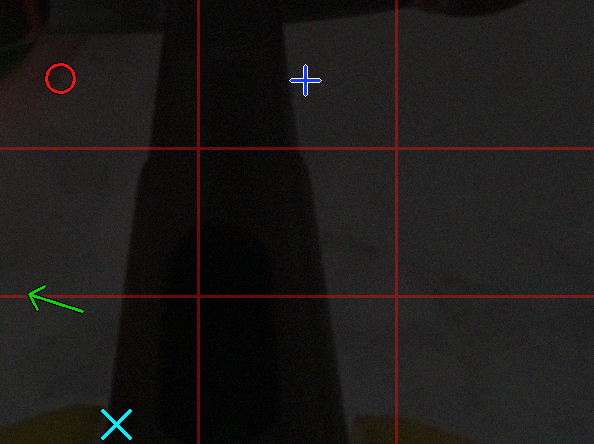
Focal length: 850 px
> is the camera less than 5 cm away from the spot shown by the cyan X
no
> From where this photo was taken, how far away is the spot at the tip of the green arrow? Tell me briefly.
26.9 cm from the camera.
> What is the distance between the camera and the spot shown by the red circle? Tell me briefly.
The camera is 27.0 cm from the spot shown by the red circle.
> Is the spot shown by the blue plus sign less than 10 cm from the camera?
no
